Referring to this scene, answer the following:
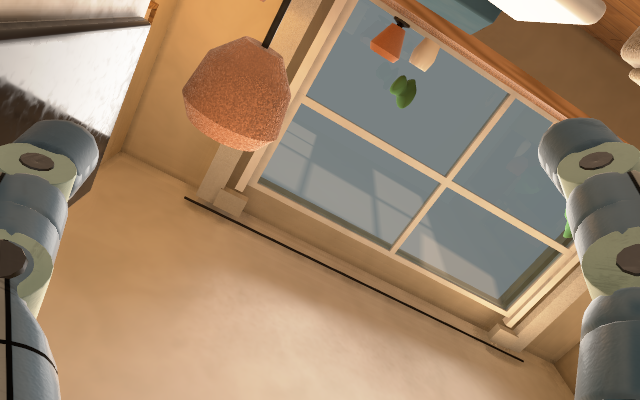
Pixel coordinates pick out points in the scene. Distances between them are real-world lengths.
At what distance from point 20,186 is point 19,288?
0.028 metres

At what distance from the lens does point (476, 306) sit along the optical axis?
13.790ft

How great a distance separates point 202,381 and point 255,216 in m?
1.833

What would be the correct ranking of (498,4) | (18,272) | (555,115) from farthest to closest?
1. (555,115)
2. (498,4)
3. (18,272)

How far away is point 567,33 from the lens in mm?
3075

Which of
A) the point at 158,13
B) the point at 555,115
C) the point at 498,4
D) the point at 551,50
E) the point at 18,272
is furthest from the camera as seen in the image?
the point at 551,50

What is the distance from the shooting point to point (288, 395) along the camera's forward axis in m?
2.305

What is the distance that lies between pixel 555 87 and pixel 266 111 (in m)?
3.152

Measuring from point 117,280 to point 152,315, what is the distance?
0.996 feet

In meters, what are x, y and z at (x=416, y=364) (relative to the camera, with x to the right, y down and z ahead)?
(0.764, 1.303, 3.193)

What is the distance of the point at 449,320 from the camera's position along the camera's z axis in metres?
4.105

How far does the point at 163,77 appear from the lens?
10.536 ft

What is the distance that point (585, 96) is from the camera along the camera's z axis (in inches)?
129.08

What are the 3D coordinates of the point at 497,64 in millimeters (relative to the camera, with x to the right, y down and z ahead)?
(1089, -832, 2474)

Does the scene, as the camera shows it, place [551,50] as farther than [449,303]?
No

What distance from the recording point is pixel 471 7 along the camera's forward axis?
0.513 m

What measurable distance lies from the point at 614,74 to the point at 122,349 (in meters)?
3.939

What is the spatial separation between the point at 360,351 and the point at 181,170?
2.129m

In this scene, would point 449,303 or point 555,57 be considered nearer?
point 555,57

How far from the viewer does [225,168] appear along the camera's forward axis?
326.6 centimetres

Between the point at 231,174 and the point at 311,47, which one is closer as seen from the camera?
the point at 311,47

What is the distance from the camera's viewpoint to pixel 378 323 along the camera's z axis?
3.385 metres

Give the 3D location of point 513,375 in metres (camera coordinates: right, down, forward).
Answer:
(1.857, 1.684, 3.869)
